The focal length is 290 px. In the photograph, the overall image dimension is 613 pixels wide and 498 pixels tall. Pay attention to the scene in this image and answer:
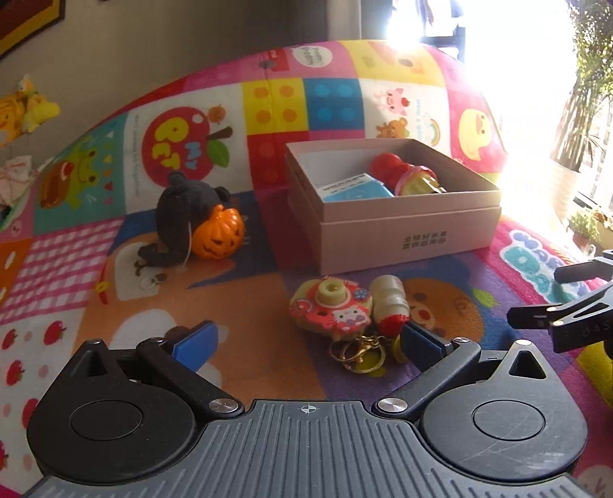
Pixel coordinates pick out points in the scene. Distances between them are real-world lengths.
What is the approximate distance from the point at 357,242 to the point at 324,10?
0.67m

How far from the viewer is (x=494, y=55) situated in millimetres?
1533

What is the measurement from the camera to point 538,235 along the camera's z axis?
0.960 ft

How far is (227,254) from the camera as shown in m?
0.26

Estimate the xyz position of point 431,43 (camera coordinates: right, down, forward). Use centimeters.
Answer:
(126.9, -215.4, 214.5)

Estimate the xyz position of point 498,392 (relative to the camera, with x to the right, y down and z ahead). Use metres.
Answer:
(0.050, 0.037, 0.056)

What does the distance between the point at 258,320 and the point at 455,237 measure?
19.6 cm

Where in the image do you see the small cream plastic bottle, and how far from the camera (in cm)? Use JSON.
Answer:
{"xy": [389, 305], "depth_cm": 18.6}

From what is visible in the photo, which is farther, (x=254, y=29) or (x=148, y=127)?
(x=254, y=29)

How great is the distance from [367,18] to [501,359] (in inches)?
38.75

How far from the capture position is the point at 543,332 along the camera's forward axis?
17.4 centimetres

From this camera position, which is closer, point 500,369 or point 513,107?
point 500,369

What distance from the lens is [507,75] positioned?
148.8 centimetres

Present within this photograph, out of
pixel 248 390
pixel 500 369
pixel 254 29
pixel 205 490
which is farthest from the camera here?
pixel 254 29

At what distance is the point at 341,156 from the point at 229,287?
0.24 meters

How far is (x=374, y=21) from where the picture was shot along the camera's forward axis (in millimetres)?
713

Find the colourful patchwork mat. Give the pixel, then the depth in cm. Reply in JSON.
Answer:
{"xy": [69, 268], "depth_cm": 26.3}

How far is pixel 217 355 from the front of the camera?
182mm

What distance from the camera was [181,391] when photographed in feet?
0.22
